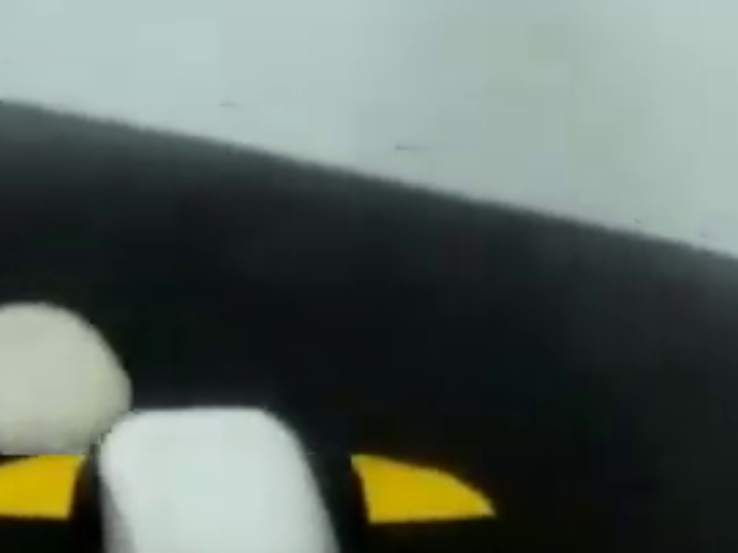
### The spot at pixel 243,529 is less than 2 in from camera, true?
No.

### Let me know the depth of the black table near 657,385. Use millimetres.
~236 mm.

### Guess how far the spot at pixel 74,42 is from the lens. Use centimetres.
~52 cm.

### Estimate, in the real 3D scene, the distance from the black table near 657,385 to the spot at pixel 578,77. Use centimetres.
~26 cm.

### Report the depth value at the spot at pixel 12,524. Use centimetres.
~8 cm.

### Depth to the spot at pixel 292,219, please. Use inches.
~14 in.

